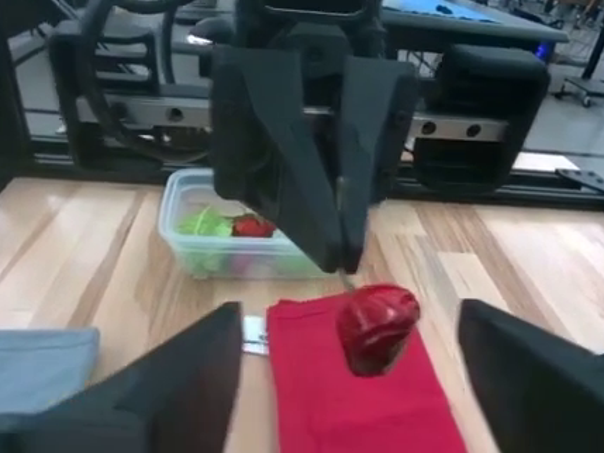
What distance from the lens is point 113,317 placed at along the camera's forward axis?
0.35 m

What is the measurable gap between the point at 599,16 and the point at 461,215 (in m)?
5.27

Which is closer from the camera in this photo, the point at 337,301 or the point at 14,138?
the point at 337,301

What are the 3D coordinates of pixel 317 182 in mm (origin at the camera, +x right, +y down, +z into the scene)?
(4, -13, 133)

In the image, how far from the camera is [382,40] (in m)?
0.19

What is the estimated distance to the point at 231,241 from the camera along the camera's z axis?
1.193 ft

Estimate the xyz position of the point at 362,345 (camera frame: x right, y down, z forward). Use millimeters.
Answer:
(14, 27, 105)

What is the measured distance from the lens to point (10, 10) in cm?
44.6

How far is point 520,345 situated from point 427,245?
415 millimetres

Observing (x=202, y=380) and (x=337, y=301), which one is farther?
(x=337, y=301)

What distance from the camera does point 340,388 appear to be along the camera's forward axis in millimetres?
305

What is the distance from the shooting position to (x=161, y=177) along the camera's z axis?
1.704ft

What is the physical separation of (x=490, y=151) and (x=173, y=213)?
0.903 ft

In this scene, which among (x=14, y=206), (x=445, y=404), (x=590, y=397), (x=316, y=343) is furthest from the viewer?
(x=14, y=206)

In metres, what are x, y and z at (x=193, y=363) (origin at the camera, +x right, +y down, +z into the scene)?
(-0.017, 0.022, 0.073)

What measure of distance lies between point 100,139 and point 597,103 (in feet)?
17.16

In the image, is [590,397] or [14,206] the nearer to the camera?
[590,397]

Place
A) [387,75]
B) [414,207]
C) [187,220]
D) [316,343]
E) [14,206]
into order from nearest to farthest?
1. [387,75]
2. [316,343]
3. [187,220]
4. [14,206]
5. [414,207]

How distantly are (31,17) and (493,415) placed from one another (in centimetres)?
51.9

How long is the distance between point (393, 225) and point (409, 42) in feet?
1.62

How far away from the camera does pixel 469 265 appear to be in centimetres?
46.1

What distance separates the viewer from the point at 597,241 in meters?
0.53

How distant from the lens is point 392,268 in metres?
0.44
